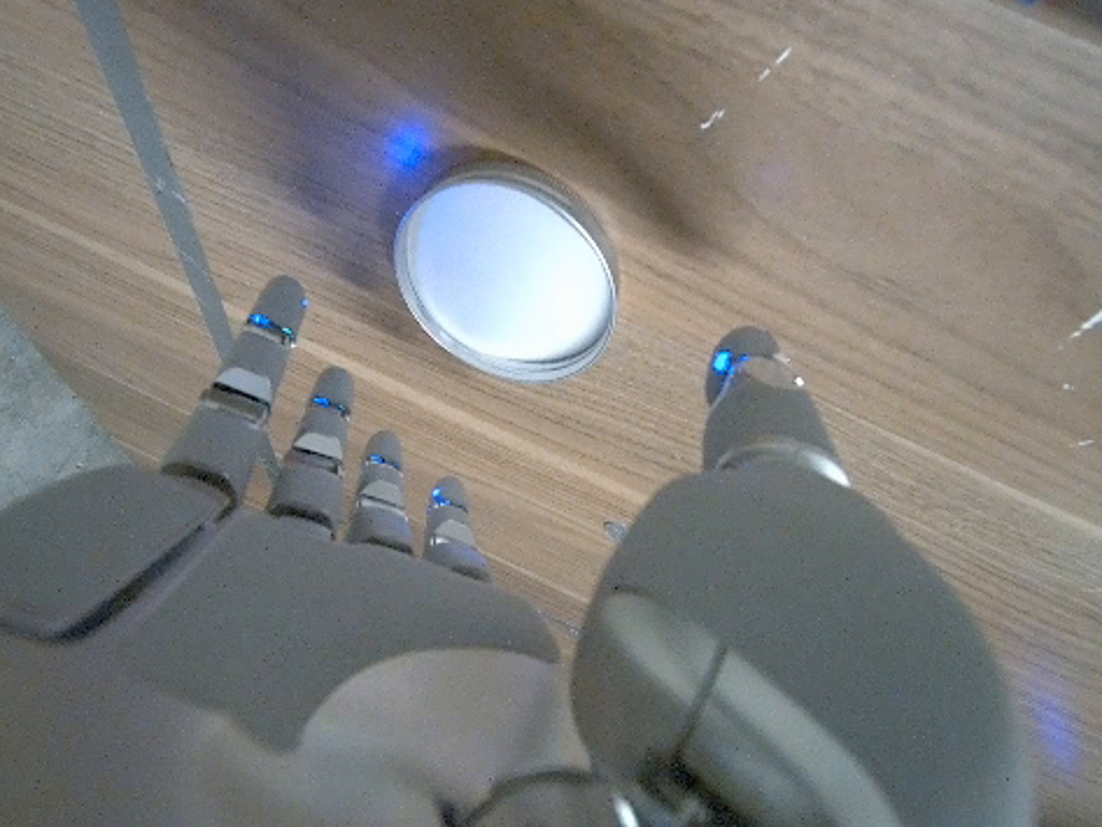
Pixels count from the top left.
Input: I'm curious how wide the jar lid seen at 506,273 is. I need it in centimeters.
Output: About 8.0 cm.
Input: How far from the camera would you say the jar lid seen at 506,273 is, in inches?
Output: About 7.2 in.
